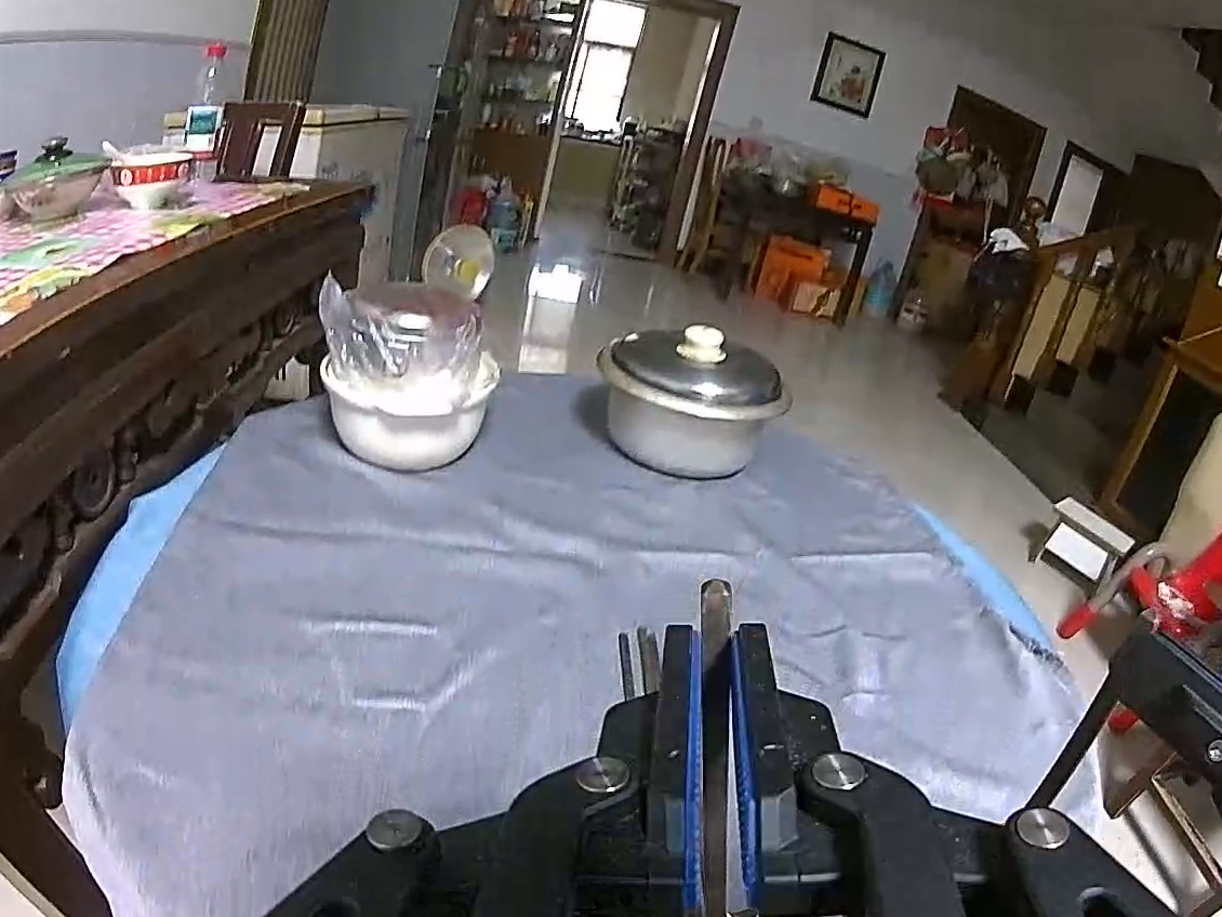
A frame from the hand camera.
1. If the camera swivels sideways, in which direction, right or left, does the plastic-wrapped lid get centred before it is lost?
Left.
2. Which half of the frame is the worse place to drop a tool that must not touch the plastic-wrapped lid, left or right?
Left.
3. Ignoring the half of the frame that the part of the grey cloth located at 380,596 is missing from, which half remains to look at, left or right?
Left.
